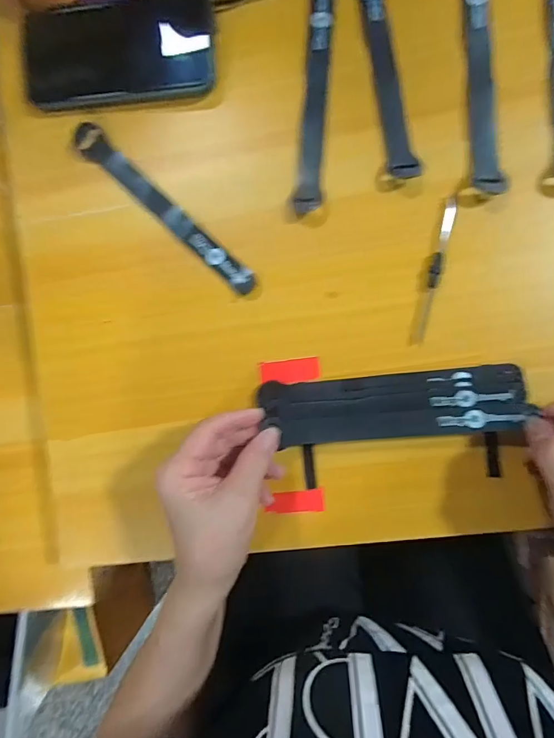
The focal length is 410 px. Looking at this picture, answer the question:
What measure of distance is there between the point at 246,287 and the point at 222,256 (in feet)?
0.106

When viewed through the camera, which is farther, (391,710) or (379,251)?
(379,251)

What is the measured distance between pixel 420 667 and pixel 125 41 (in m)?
0.979

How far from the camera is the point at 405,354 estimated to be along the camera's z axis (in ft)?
1.042

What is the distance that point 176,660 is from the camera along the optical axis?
0.288 m

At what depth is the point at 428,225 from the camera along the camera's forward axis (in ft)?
1.021

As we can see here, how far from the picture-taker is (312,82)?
0.322 m

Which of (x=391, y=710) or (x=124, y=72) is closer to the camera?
(x=391, y=710)

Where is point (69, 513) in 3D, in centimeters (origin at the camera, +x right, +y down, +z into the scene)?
(-17.6, 12.2, 35.7)

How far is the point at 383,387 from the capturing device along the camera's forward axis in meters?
0.322

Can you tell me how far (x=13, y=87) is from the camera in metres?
0.362

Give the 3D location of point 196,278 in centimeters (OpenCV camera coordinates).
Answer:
(-6.5, -7.3, 33.1)

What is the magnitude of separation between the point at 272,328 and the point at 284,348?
0.019m

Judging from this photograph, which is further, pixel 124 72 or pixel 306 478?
pixel 124 72

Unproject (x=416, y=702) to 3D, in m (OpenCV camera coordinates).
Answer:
(0.084, 0.199, 0.253)

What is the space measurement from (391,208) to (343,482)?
0.723 ft

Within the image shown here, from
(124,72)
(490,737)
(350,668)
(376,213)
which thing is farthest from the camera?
(124,72)

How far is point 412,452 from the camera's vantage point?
0.326 meters

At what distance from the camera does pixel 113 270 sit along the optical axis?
327 millimetres

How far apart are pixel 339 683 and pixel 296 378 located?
0.662ft

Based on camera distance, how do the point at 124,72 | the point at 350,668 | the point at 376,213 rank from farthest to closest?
the point at 124,72, the point at 376,213, the point at 350,668

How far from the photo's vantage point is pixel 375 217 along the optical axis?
0.318 m

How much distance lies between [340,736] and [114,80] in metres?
0.976
